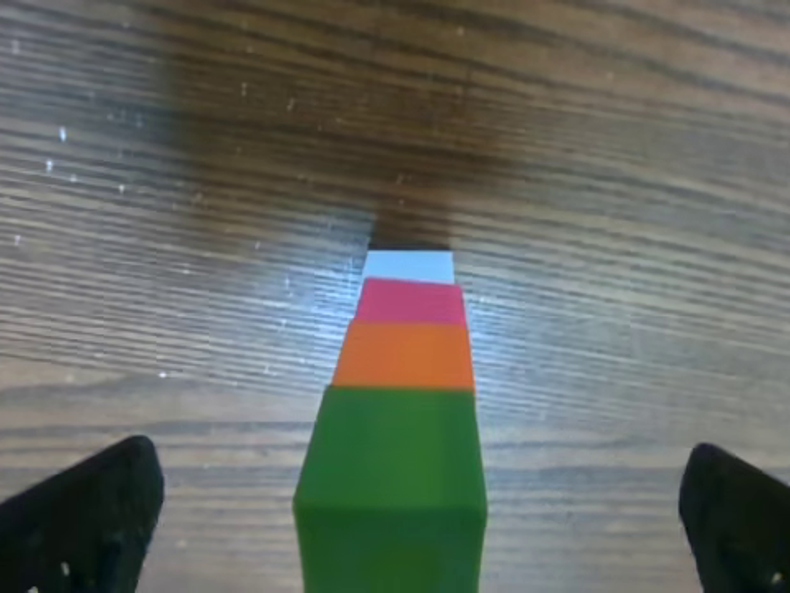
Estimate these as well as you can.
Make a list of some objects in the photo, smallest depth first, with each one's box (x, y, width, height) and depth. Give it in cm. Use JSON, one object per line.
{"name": "green block", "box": [293, 387, 194, 206], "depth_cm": 7.3}
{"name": "orange block", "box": [332, 320, 142, 70], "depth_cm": 10.3}
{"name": "pink block", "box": [356, 278, 111, 48], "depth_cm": 12.5}
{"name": "light blue block", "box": [362, 250, 94, 33], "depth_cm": 15.3}

